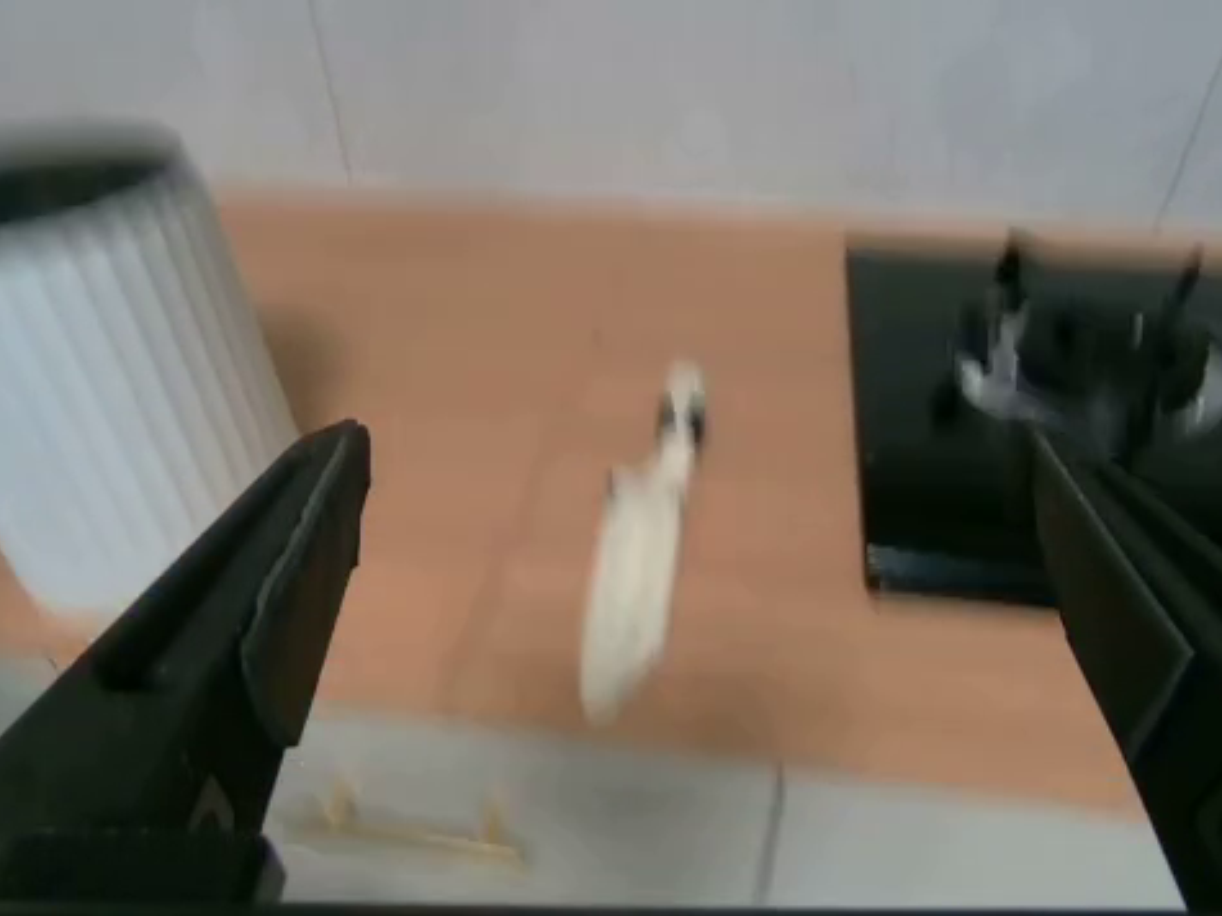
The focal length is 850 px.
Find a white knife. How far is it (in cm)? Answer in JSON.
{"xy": [639, 580], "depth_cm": 42.0}
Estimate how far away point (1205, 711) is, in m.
0.079
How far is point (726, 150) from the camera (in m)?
0.815
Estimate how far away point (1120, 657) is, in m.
0.093
